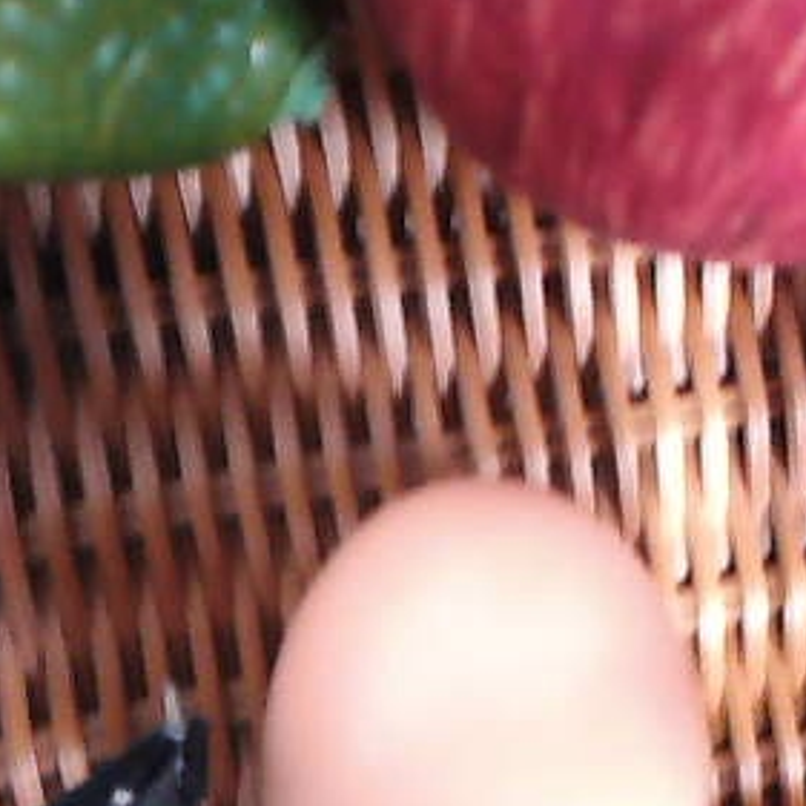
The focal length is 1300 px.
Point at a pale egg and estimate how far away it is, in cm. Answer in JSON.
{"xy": [486, 758], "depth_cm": 11.0}
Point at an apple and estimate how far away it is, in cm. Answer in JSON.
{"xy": [741, 7], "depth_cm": 7.7}
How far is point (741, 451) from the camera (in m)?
0.152
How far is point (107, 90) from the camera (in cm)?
10.2
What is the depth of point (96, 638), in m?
0.145
